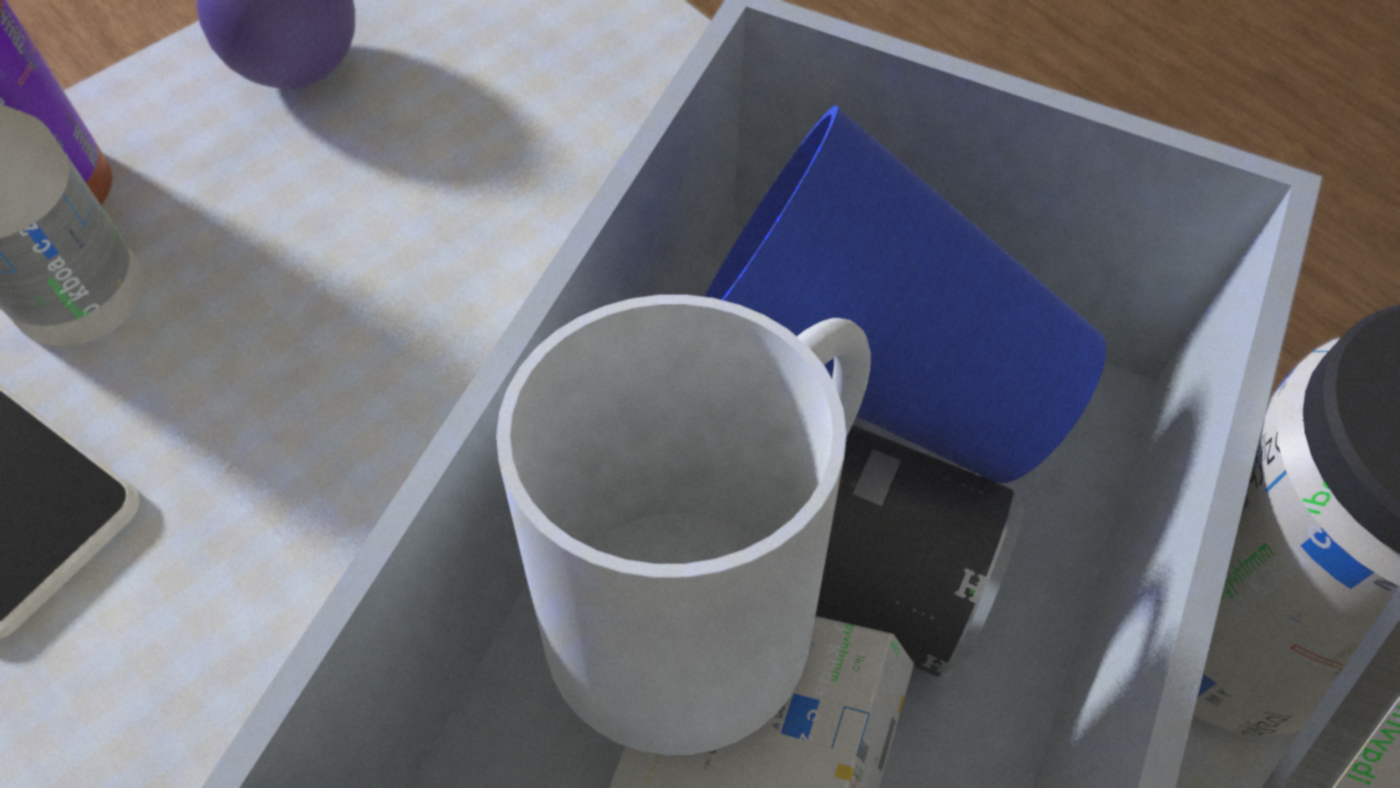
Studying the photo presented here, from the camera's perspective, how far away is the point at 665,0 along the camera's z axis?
0.564 metres

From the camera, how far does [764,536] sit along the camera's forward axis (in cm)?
34.3

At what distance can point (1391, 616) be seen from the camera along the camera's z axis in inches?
9.49

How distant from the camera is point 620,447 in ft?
1.048

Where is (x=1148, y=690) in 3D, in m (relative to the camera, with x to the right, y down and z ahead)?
(0.112, 0.074, 0.282)

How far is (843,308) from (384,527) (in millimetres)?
139

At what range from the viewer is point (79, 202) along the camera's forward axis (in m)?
0.420

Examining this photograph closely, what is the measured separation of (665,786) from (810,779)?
0.043 metres

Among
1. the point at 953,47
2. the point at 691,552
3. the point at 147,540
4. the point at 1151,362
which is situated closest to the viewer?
the point at 691,552

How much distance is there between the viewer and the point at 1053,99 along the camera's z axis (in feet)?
1.207

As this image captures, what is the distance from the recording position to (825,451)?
0.878ft

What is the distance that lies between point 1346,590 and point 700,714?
0.548 ft

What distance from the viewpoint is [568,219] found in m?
0.493

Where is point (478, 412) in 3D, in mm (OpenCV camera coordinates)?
(-60, 5, 306)

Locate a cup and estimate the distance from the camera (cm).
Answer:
(917, 304), 32.5 cm

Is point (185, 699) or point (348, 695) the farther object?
point (185, 699)

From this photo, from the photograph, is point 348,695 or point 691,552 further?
point 691,552

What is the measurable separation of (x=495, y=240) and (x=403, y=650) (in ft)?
0.713
